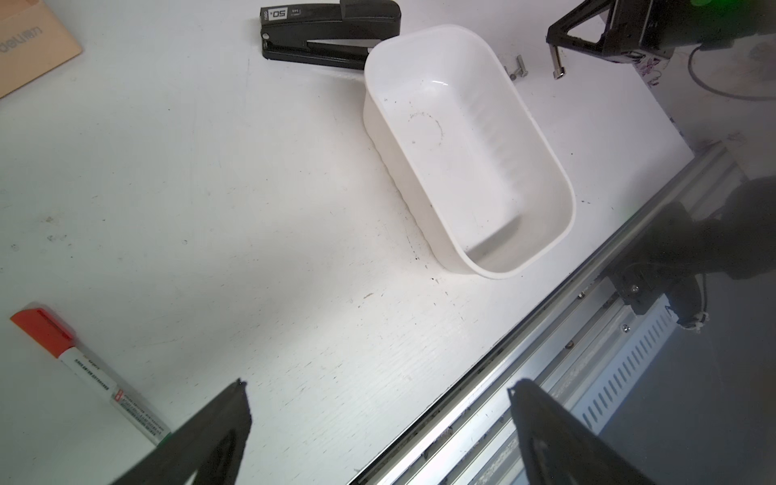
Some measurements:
Operator: how far sideways is the black stapler from the tool tip
(Unit: centimetres) No need to be exact.
Robot: Left 8 cm.
Operator: After going 13 cm forward, am I still short of the white storage box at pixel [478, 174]?
Robot: Yes.
Operator: Along the approach direction, how far must the gripper still advance to reach the black stapler in centimetres? No need to be exact.
Robot: Approximately 28 cm.
Operator: how much left or right till im lined up with the white storage box
(Unit: centimetres) No need to be exact.
Robot: Right 12 cm.
